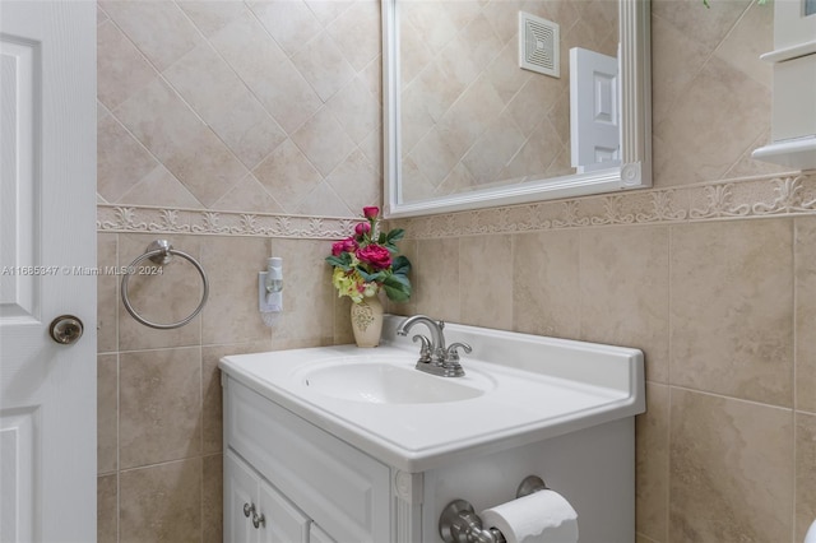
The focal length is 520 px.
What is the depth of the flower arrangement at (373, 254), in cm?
156.1
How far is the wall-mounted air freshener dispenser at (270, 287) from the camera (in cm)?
150.2
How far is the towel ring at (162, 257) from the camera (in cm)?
133.7
